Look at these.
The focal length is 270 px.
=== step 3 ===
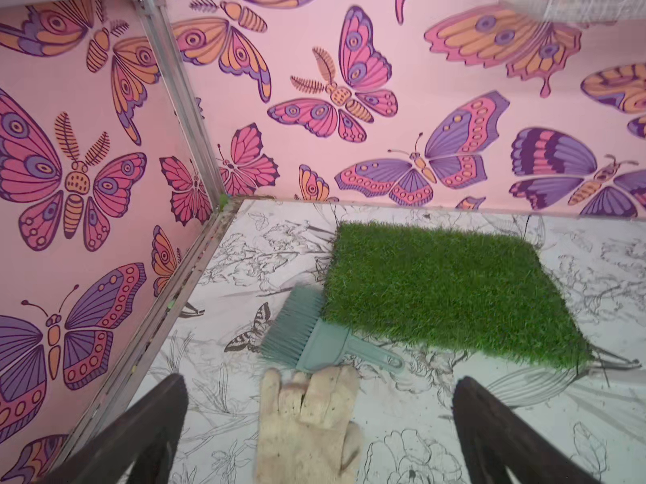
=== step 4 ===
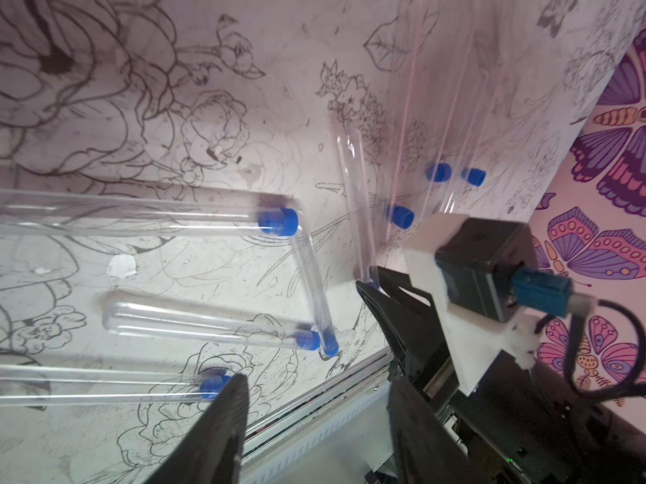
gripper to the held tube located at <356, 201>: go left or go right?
Easy: right.

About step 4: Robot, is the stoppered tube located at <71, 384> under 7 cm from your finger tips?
no

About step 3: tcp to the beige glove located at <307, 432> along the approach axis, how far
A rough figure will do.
The beige glove located at <307, 432>: 12 cm.

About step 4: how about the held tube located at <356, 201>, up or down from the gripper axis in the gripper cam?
The gripper should go up.

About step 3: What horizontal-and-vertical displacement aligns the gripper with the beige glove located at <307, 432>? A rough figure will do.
Move the gripper 2 cm to the left and 24 cm down.

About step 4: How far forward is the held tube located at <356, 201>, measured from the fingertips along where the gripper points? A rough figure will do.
The held tube located at <356, 201> is 13 cm ahead.

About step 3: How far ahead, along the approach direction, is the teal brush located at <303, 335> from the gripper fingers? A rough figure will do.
The teal brush located at <303, 335> is 23 cm ahead.

